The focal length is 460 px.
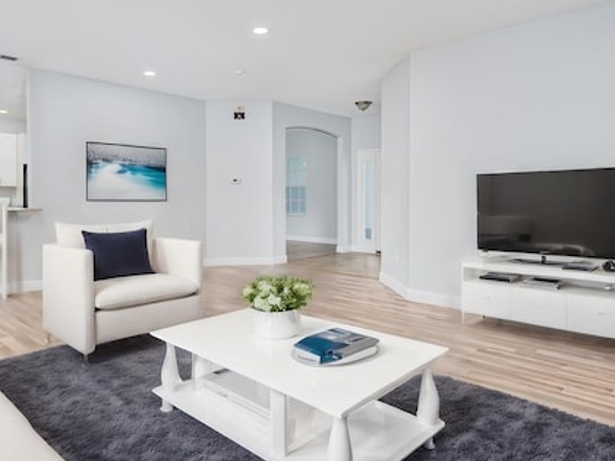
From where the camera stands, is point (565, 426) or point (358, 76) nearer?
point (565, 426)

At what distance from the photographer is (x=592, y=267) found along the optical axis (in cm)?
371

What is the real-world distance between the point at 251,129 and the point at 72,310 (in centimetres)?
475

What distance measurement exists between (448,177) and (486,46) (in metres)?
1.21

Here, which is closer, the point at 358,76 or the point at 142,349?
the point at 142,349

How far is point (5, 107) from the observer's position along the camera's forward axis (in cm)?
673

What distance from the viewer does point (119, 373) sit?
2674mm

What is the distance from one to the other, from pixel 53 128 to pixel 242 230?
3123mm

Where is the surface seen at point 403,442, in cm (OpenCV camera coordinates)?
(36, 83, 190)

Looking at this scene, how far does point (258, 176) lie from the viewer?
23.4ft

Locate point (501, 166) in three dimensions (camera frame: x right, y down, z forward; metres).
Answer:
(1.68, -0.58, 4.22)

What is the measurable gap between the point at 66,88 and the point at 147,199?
176 cm

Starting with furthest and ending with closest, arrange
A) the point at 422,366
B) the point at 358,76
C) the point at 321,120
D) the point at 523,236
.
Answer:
the point at 321,120
the point at 358,76
the point at 523,236
the point at 422,366

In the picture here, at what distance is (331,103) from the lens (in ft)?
24.2

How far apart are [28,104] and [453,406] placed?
510cm

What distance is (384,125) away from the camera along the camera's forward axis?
5.61m

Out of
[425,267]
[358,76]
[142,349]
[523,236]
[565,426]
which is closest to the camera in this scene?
[565,426]

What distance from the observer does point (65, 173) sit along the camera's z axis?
517 cm

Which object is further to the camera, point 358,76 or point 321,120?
point 321,120

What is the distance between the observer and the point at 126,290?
9.58ft

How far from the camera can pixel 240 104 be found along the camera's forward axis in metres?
6.94

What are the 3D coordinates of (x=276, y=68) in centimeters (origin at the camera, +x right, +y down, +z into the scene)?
(-38, -191, 524)

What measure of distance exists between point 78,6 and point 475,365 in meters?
3.83
